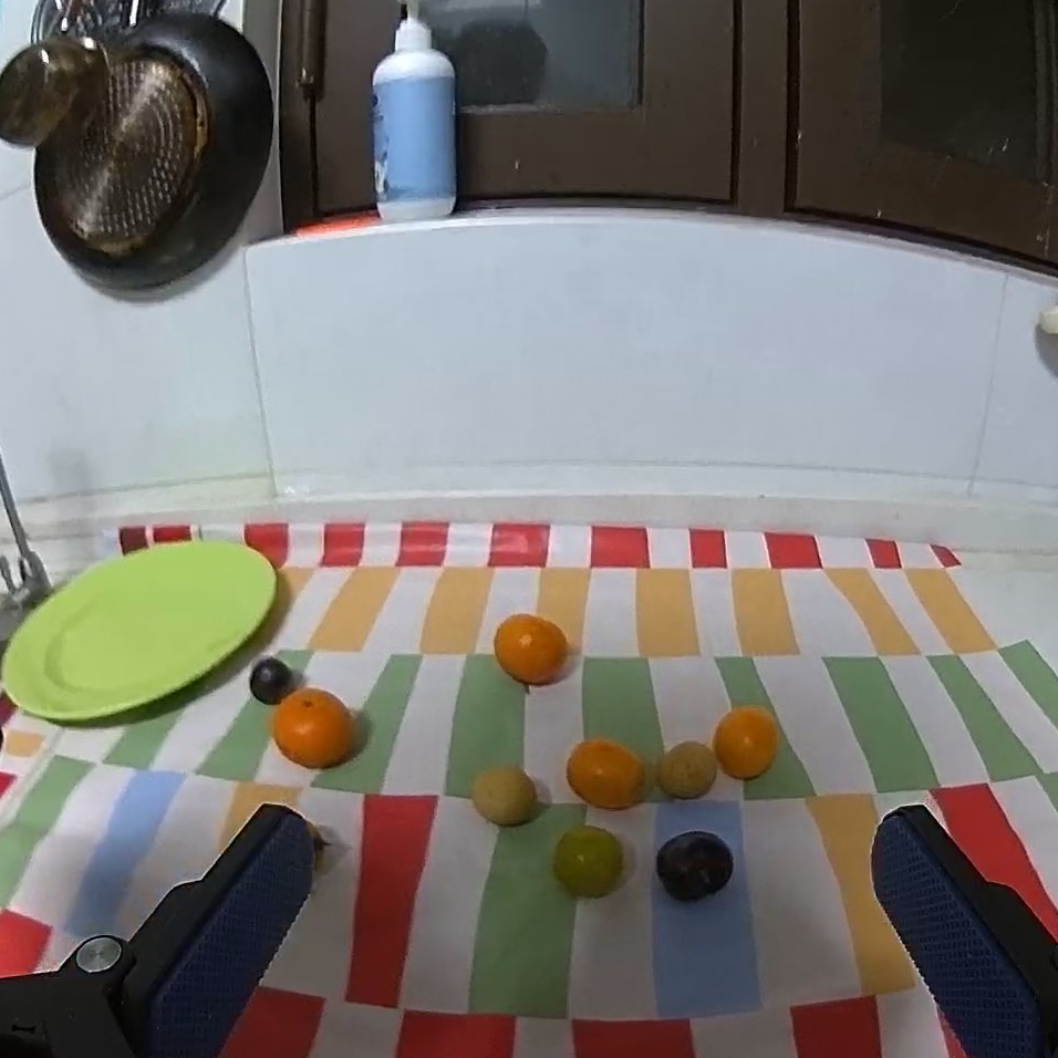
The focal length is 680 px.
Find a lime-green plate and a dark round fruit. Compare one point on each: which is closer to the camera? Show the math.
Lime-green plate: pixel (154, 616), depth ≈ 42.8 cm
Dark round fruit: pixel (695, 861), depth ≈ 25.4 cm
Depths: 25.4 < 42.8
Closer: dark round fruit
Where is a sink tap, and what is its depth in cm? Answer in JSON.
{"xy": [26, 587], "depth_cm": 42.7}
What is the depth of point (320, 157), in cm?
43.1
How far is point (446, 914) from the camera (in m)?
0.253
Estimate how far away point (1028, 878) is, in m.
0.255
